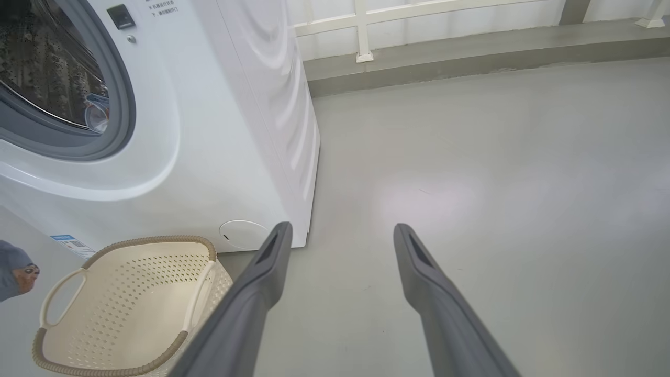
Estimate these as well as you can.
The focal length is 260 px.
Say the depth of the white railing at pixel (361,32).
It's 0.940 meters away.
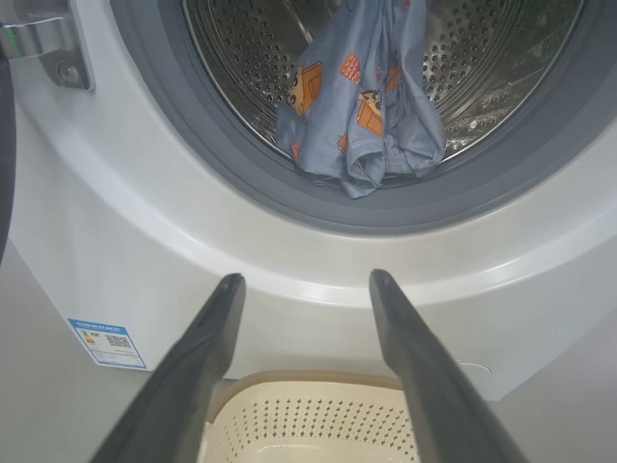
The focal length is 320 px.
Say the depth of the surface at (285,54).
It's 0.486 meters away.
